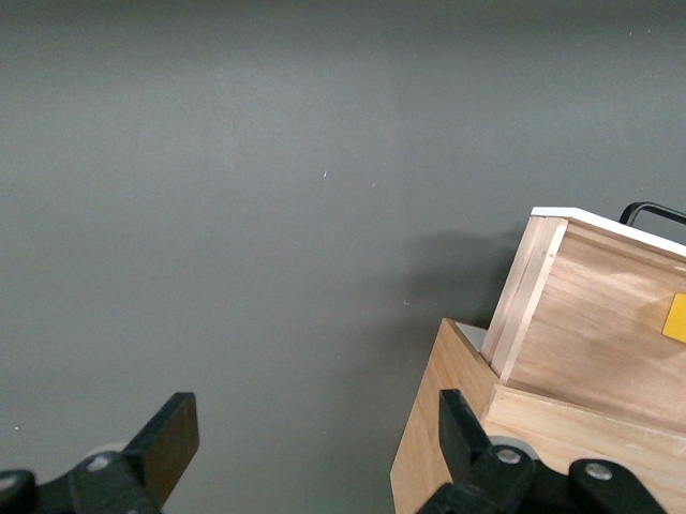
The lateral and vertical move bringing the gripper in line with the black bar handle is twenty-nine centimetres right and eight centimetres up.
